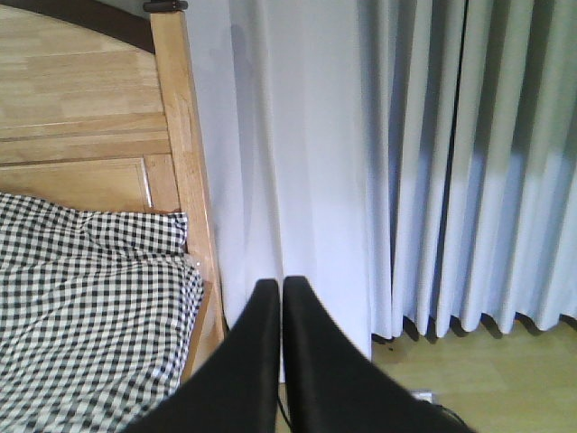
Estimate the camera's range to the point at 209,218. approx. 103.3 cm
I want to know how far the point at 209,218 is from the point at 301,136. approx. 29.9 cm
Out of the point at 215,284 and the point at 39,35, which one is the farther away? the point at 215,284
